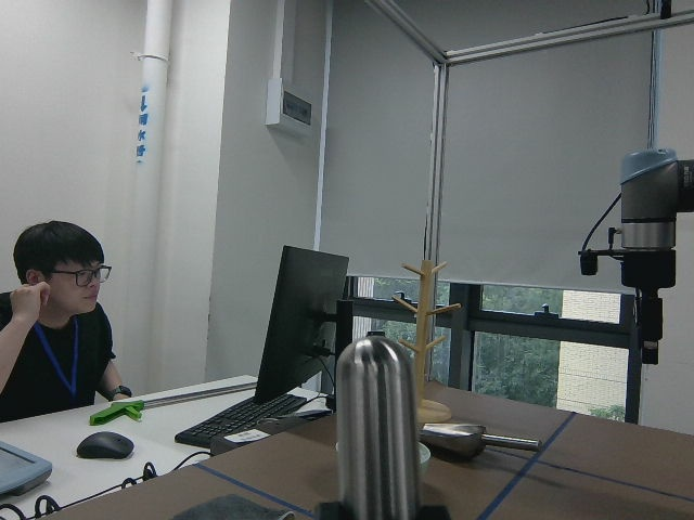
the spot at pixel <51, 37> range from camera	229.0 cm
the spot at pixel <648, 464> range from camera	87.9 cm
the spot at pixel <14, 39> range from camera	216.6 cm
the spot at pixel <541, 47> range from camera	127.6 cm
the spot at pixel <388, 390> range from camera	13.3 cm
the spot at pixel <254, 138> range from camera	263.6 cm
